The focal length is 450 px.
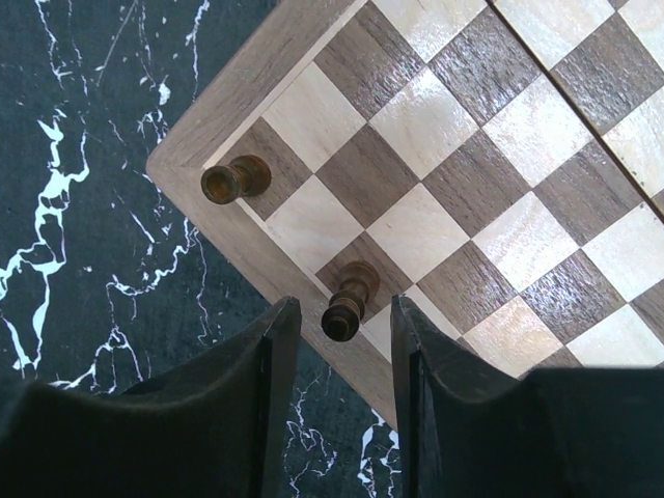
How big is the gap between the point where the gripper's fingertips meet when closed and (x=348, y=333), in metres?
0.009

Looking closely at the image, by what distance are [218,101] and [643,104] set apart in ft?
0.520

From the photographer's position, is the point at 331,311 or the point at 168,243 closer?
the point at 331,311

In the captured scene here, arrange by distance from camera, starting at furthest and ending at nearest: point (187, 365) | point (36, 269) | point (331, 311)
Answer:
1. point (36, 269)
2. point (331, 311)
3. point (187, 365)

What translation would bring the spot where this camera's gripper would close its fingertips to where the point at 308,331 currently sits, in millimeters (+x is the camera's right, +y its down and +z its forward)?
(-14, 18, 53)

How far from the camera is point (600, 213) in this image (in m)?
0.163

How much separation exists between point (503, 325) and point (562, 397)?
163 millimetres

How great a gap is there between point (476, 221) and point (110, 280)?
189mm

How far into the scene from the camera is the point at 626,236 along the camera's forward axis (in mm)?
164

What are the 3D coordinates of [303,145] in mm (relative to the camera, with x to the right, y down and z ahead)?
(-11, -41, 180)

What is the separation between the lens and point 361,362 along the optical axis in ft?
0.659

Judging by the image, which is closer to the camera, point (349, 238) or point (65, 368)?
point (349, 238)

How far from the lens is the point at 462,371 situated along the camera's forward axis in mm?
80

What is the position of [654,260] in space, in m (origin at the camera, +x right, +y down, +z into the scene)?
(0.125, 0.005, 0.164)

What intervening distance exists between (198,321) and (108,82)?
0.400ft

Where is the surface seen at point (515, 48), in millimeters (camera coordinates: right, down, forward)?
(65, -71, 155)

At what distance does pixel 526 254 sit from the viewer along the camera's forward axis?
17.3 cm

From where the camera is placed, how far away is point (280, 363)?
117mm

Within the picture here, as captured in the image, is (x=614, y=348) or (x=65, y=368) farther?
(x=65, y=368)

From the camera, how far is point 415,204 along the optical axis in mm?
177

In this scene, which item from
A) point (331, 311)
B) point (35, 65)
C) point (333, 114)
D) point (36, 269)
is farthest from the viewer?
point (36, 269)

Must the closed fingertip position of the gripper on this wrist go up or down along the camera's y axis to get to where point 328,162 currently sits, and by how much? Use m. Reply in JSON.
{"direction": "up", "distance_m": 0.053}

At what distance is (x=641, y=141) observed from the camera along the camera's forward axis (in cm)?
15.4

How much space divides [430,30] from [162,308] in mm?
185

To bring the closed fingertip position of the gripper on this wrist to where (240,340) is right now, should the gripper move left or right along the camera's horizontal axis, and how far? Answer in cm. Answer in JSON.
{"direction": "left", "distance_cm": 2.5}

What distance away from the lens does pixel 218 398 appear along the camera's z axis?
0.070 metres

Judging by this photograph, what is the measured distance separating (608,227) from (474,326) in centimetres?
6.5
